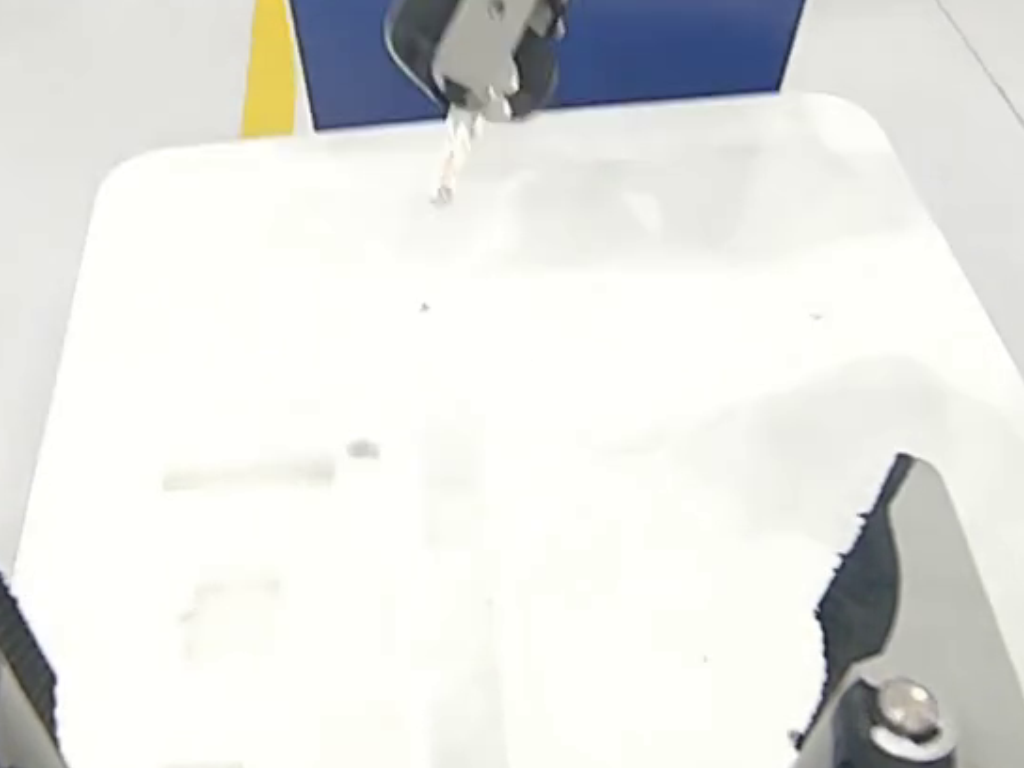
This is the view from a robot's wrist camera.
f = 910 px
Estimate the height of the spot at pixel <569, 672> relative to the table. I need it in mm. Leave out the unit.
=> 0
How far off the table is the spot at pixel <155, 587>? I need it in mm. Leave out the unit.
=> 27
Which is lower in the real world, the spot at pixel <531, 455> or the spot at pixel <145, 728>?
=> spot at pixel <531, 455>
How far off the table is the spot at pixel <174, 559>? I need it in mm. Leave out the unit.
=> 27
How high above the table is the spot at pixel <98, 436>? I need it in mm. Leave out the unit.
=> 32
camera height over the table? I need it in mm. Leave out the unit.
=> 440
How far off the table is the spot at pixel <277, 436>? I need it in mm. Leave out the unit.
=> 30
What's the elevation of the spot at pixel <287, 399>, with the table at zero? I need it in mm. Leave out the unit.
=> 33
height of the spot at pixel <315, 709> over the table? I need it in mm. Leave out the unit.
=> 28
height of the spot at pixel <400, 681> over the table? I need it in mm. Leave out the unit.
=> 32
